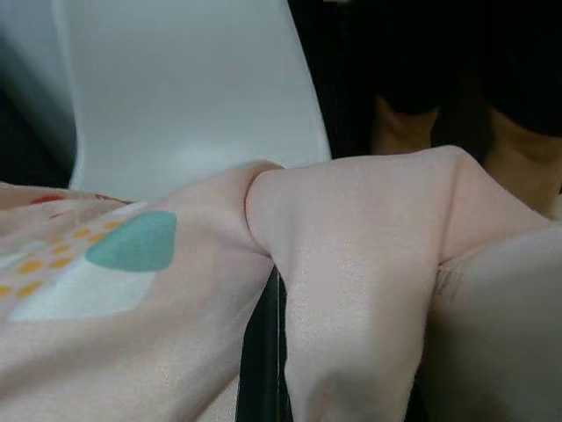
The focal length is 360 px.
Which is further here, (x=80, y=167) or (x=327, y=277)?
(x=80, y=167)

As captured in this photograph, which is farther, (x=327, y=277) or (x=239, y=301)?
(x=239, y=301)

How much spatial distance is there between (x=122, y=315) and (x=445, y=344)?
7.3 cm

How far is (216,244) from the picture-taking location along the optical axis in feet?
0.34

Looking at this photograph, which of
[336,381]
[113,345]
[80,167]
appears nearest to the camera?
[336,381]

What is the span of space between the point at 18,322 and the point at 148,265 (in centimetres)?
3.2

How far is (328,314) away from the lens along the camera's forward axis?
6.3 cm

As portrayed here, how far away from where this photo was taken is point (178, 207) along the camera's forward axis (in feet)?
0.36

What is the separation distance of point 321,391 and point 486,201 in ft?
0.18

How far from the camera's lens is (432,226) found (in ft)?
0.23

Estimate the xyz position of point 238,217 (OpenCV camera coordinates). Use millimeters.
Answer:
(-13, 3, 107)

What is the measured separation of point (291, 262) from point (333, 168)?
0.093ft

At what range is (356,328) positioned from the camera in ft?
0.20

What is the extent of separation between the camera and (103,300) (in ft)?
0.29

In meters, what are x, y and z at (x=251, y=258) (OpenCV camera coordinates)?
(-0.009, 0.015, 0.102)

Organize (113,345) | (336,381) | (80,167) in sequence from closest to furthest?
(336,381) → (113,345) → (80,167)

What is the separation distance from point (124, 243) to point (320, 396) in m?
0.07

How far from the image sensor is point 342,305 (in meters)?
0.06

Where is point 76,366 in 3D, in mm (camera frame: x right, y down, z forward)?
(-47, 36, 81)

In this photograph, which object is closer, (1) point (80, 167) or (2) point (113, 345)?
(2) point (113, 345)

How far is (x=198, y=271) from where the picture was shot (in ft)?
0.32

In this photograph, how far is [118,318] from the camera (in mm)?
86

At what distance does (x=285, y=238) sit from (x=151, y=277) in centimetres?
3.9
